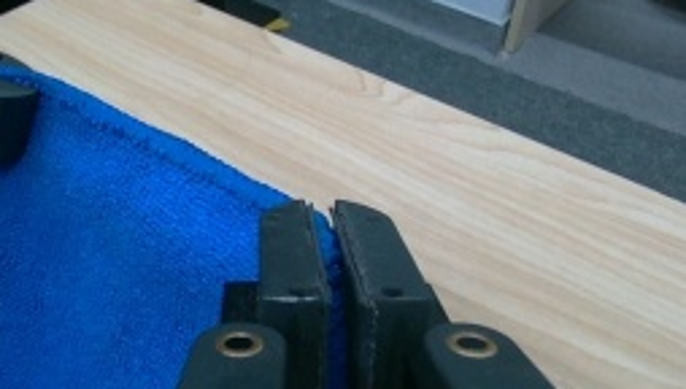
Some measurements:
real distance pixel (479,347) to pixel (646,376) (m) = 0.217
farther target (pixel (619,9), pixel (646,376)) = pixel (619,9)
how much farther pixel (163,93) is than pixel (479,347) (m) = 0.305
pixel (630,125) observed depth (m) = 1.297
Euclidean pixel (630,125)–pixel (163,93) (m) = 1.164
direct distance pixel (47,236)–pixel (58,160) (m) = 0.019
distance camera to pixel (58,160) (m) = 0.139
